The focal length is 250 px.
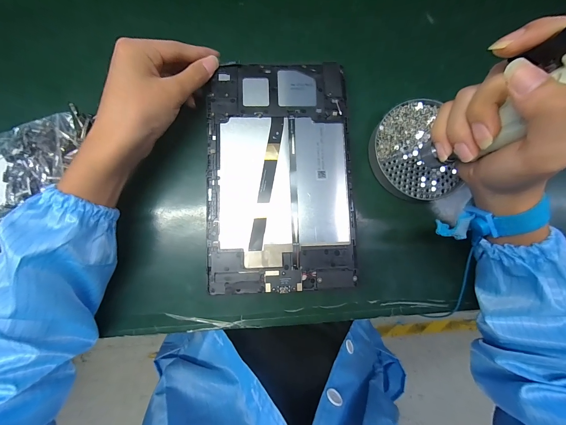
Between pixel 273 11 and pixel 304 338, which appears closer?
pixel 273 11

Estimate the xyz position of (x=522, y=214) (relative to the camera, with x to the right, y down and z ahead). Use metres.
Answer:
(0.188, 0.002, 0.197)

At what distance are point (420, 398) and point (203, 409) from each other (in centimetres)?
115.7

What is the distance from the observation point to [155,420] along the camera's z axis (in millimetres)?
267

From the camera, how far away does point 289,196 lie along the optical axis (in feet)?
0.849

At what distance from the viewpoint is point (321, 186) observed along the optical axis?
26.1 centimetres

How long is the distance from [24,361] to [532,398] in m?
0.430

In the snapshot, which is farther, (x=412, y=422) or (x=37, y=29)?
(x=412, y=422)

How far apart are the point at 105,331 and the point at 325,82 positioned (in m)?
0.351

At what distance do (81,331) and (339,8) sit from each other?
462 mm

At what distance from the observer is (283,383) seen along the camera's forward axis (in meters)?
0.355

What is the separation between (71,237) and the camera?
0.197m

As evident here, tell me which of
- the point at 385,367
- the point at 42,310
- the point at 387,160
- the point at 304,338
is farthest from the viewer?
the point at 385,367

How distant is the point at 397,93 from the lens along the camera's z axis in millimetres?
311

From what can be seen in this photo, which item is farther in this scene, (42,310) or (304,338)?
(304,338)

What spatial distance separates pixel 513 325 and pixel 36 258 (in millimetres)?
408

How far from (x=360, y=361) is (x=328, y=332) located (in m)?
0.063

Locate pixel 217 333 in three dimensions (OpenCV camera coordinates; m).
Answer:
(-0.096, 0.177, 0.368)

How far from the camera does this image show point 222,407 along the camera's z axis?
0.933 ft

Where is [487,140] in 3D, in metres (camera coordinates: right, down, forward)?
(0.134, -0.047, 0.164)

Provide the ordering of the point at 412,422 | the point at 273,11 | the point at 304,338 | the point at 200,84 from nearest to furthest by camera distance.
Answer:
the point at 200,84
the point at 273,11
the point at 304,338
the point at 412,422

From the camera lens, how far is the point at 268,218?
25.4cm

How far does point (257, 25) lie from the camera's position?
1.016 feet
